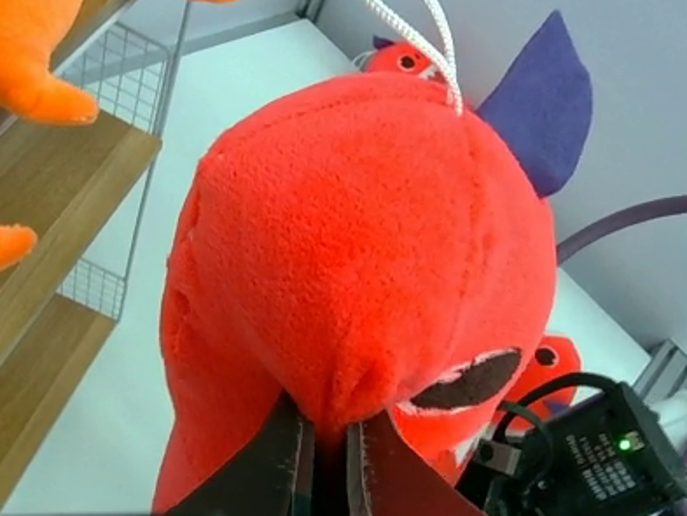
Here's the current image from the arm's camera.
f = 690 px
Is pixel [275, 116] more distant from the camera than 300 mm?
No
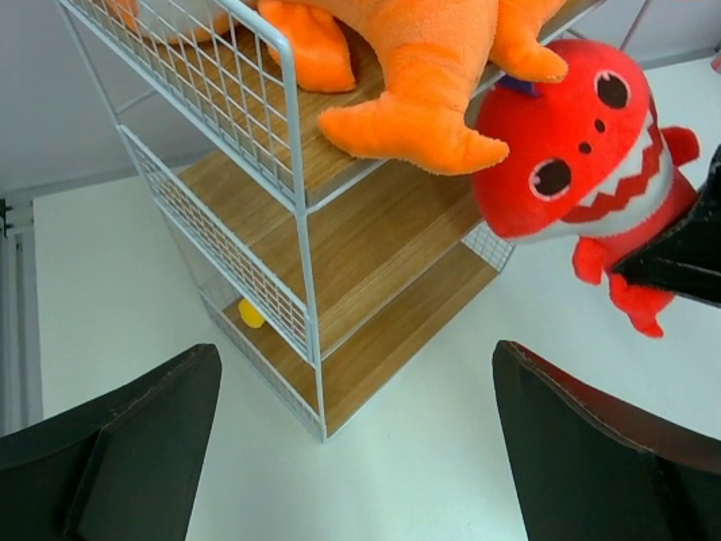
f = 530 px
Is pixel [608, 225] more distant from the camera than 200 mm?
Yes
